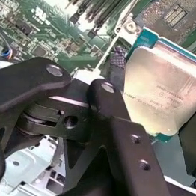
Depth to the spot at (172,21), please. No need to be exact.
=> That's 28 cm.
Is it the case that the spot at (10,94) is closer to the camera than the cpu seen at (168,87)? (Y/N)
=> Y
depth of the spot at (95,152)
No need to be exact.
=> About 9 cm.
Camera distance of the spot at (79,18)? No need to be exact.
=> It's roughly 29 cm from the lens.
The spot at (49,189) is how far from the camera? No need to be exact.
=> It's 32 cm away.
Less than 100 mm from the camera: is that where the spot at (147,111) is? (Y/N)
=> N
